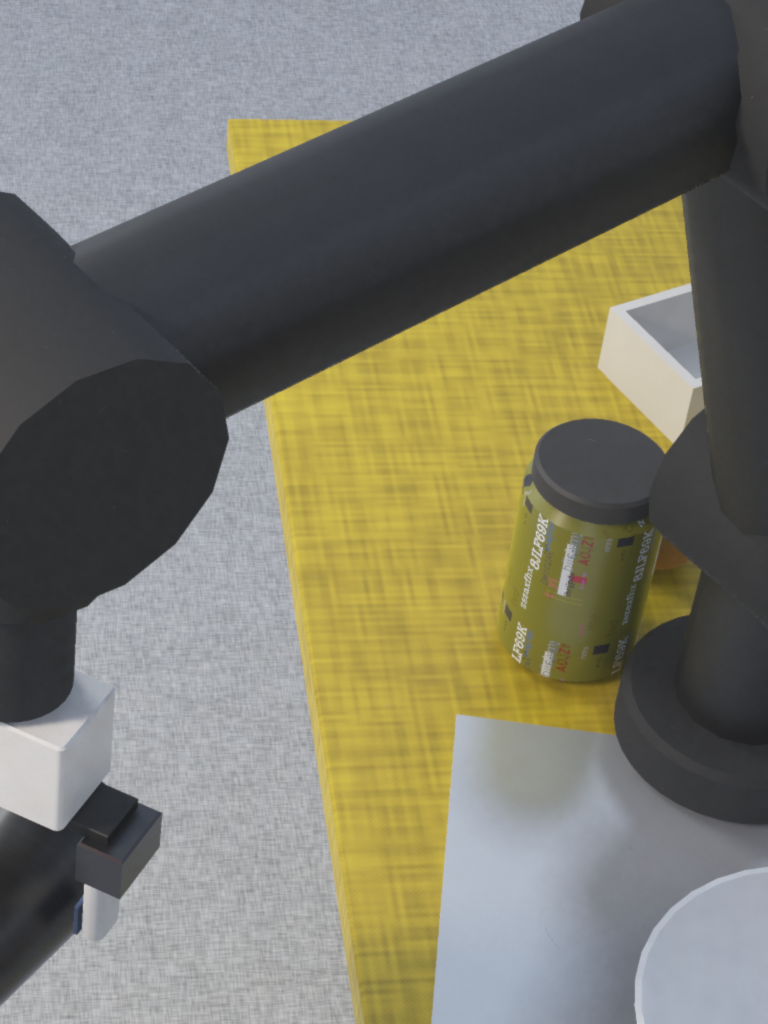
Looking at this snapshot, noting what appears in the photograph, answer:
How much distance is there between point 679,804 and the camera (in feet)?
4.197

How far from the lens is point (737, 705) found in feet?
4.129

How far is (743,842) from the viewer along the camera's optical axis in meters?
1.270

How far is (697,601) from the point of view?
125.9 centimetres

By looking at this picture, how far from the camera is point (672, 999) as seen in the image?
115.4cm

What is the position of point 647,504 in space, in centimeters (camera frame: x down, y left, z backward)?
(-0.4, -13.7, -126.8)

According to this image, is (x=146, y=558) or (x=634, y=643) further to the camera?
(x=634, y=643)

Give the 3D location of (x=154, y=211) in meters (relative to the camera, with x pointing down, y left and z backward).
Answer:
(-0.104, 0.080, -0.843)

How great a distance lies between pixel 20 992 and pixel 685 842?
1.053m

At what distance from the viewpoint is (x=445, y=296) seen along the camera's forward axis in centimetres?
87.5

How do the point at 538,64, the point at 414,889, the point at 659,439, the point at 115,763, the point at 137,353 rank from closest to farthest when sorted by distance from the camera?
the point at 137,353 → the point at 538,64 → the point at 414,889 → the point at 659,439 → the point at 115,763

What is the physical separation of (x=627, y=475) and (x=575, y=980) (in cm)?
26.6

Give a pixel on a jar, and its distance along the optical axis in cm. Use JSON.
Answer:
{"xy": [581, 551], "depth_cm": 127.7}

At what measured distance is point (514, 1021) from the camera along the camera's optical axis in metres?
1.170

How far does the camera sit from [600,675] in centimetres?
134.2

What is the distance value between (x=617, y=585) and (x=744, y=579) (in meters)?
0.119

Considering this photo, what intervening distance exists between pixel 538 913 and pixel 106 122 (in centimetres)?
216.9

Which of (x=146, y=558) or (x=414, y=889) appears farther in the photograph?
(x=414, y=889)
